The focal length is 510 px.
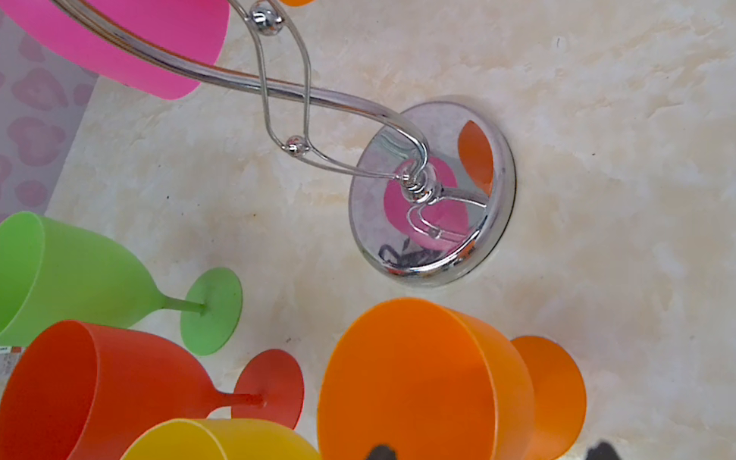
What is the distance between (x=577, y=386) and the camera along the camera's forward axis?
32.0cm

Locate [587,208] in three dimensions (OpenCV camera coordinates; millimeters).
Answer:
(160, -14, 344)

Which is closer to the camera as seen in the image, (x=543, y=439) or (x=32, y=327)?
(x=543, y=439)

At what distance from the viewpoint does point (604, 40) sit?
0.366m

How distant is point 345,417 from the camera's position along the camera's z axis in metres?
0.236

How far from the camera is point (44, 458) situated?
356mm

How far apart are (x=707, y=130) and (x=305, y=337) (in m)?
0.352

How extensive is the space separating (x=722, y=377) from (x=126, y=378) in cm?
34.6

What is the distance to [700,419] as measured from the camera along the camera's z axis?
275mm

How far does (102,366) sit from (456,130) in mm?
266

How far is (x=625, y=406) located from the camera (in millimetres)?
302

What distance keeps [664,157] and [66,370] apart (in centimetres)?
40.9

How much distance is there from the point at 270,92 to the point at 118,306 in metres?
0.230

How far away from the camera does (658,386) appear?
0.959 feet

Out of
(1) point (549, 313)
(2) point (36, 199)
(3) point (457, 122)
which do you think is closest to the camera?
(1) point (549, 313)

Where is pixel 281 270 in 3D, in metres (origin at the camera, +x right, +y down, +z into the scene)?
(-0.070, 0.032, 0.496)

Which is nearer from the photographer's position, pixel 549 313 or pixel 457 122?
pixel 549 313

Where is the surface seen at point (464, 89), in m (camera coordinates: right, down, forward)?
(0.087, -0.116, 0.432)

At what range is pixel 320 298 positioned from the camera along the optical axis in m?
0.463

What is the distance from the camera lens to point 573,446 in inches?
12.42

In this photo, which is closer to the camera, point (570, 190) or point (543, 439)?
point (543, 439)

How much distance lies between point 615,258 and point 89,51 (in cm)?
33.2

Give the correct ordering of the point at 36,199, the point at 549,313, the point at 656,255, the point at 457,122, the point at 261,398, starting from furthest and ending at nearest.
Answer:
the point at 36,199, the point at 261,398, the point at 457,122, the point at 549,313, the point at 656,255
